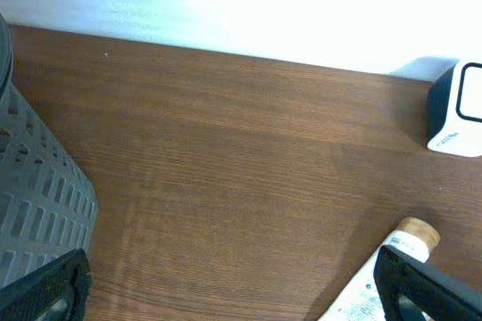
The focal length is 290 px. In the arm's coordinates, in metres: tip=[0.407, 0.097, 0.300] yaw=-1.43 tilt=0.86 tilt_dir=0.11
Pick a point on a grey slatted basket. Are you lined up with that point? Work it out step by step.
Grey slatted basket: pixel (22, 201)
Spot straight below the gripper: (225, 280)
Offset right in the image ~ -0.158 m
Offset up in the image ~ 0.052 m
Image right, in the arm's axes = (cos(yaw), sin(yaw)) = (cos(-1.43), sin(-1.43)) = (0.140, -0.990)
Image up, in the arm's axes = (-sin(yaw), cos(yaw)) = (0.990, 0.140)
Move = offset right * image right + offset up * image up = -0.158 * (0.140, -0.990) + 0.052 * (0.990, 0.140) = (0.029, 0.164) m
Goal = tip + move = (0.407, 0.097) + (0.029, 0.164) = (0.436, 0.261) m
Length of the move = sqrt(0.029**2 + 0.164**2) = 0.167 m
Lined up (within 0.02 m)? 0.167 >= 0.02, so no
